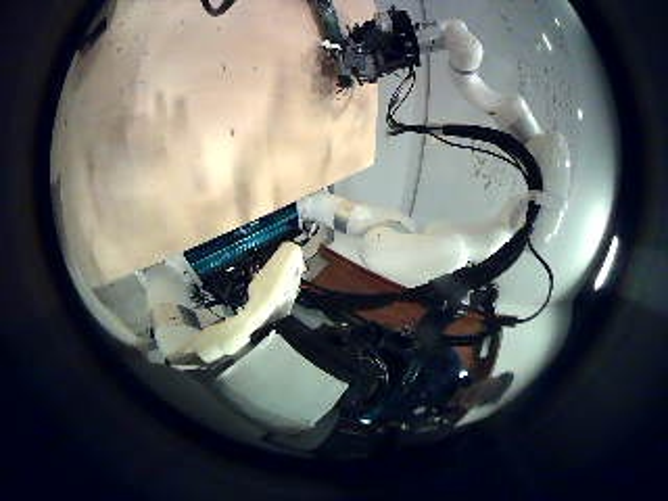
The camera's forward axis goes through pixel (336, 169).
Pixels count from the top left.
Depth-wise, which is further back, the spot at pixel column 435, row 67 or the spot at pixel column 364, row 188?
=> the spot at pixel column 364, row 188
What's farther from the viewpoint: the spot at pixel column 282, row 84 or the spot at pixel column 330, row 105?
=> the spot at pixel column 330, row 105
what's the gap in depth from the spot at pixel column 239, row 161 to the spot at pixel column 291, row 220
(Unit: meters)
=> approx. 0.186 metres
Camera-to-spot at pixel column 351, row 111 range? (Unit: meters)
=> approx. 0.524 metres
